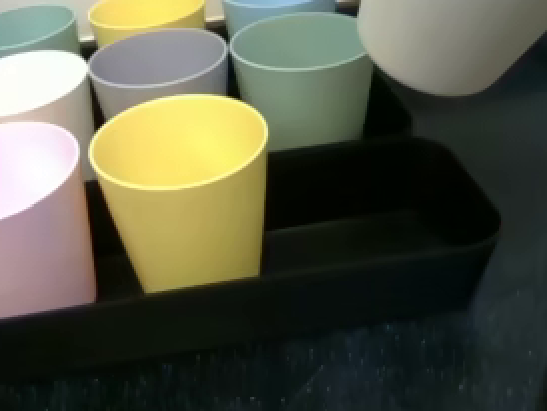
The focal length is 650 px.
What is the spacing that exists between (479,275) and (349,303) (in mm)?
58

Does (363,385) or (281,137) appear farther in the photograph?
(281,137)

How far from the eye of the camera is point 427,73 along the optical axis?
0.770 feet

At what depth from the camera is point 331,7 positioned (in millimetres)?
419

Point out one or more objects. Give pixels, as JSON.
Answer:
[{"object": "black tray", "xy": [373, 255]}]

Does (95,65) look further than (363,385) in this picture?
Yes

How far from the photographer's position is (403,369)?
28.2 cm

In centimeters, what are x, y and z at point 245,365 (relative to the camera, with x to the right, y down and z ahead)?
(-1.3, 6.9, 28.7)

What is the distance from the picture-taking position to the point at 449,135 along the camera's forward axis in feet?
1.381

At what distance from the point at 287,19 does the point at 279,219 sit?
4.57 inches

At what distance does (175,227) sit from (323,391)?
0.304ft

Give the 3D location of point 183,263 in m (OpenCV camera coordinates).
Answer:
(-0.037, 0.023, 0.263)

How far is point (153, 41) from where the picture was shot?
0.364 metres

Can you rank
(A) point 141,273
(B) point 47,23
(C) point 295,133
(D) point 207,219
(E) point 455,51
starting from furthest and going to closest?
1. (B) point 47,23
2. (C) point 295,133
3. (A) point 141,273
4. (D) point 207,219
5. (E) point 455,51

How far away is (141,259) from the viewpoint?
0.883 feet

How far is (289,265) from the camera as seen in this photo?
0.331m

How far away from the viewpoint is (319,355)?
290 mm

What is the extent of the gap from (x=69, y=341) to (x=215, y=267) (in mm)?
70
